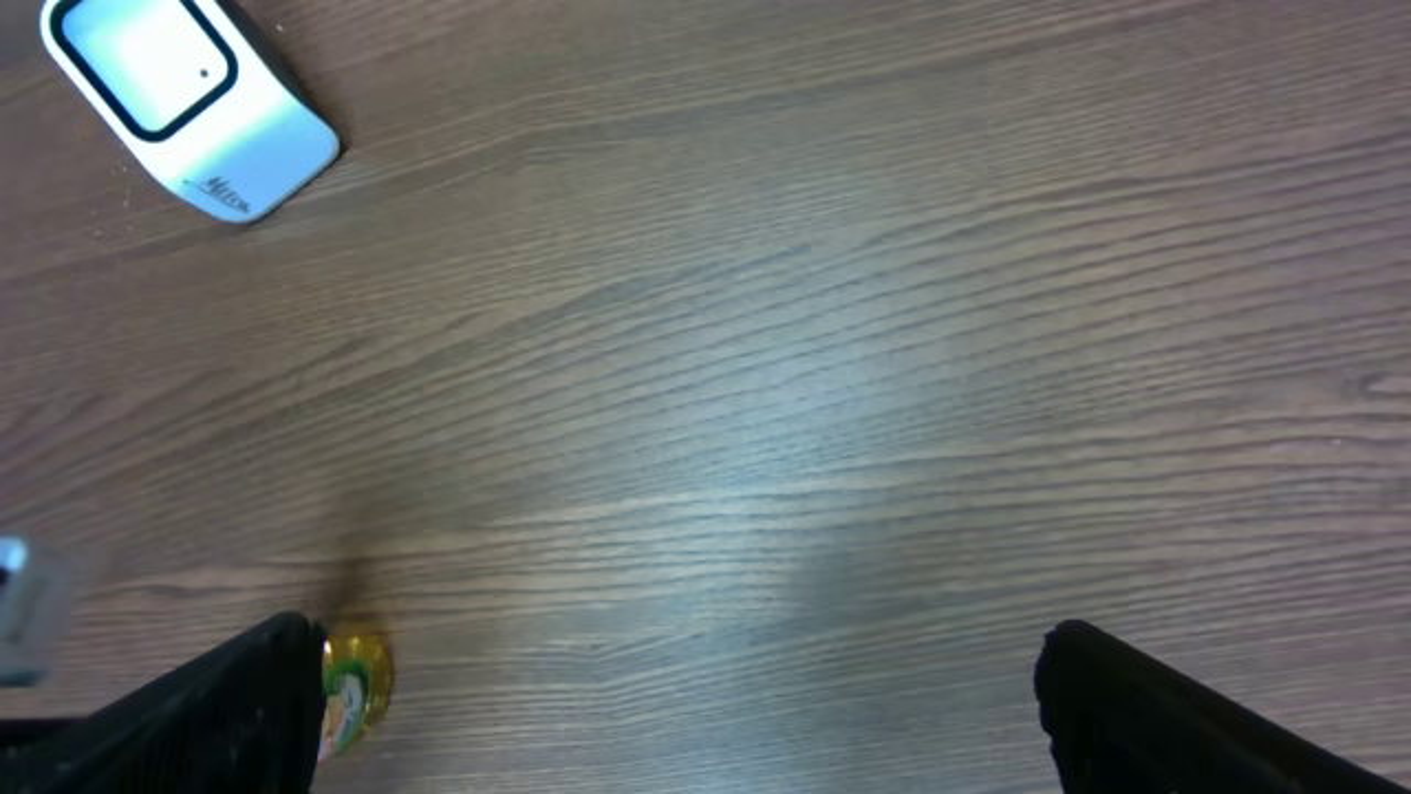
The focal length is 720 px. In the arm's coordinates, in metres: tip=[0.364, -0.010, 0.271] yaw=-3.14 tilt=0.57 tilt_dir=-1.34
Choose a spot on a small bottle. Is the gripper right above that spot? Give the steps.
Small bottle: pixel (356, 651)
Where the gripper would land: (780, 526)
Gap right in the picture ≈ -0.224 m
Gap up in the picture ≈ -0.069 m
Picture right, in the arm's axes = (cos(yaw), sin(yaw)) = (cos(-3.14), sin(-3.14)) = (-1.000, -0.002)
Picture up, in the arm's axes = (-sin(yaw), cos(yaw)) = (0.002, -1.000)
Move = gap right * picture right + gap up * picture up = -0.224 * (-1.000, -0.002) + (-0.069) * (0.002, -1.000) = (0.224, 0.069) m
New position = tip + move = (0.364, -0.010) + (0.224, 0.069) = (0.588, 0.059) m
Length of the move = sqrt(0.224^2 + 0.069^2) = 0.234 m
Lined up (within 0.02 m)? 0.234 >= 0.02, so no
